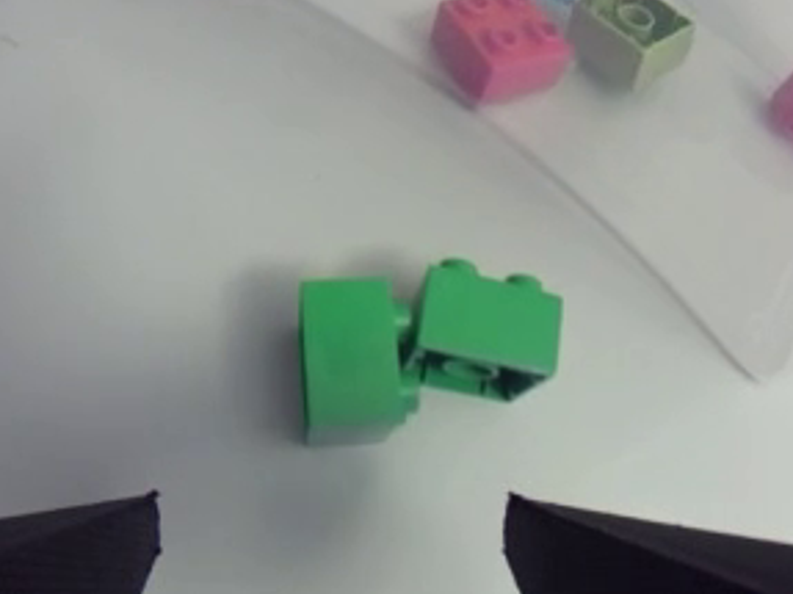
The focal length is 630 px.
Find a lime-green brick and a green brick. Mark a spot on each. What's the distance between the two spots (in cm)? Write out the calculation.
Lime-green brick: at (360, 396), depth ≈ 12.6 cm
Green brick: at (484, 355), depth ≈ 12.9 cm
Offset in the image plane ≈ 2.7 cm
Depth offset = 12.9 − 12.6 = 0.3 cm
Straight-line distance = √(offset in the image plane² + depth offset²) = √(2.7² + 0.3²) = 2.7 cm
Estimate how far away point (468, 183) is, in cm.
17.6
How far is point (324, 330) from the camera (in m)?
0.129
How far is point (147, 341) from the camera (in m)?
0.157
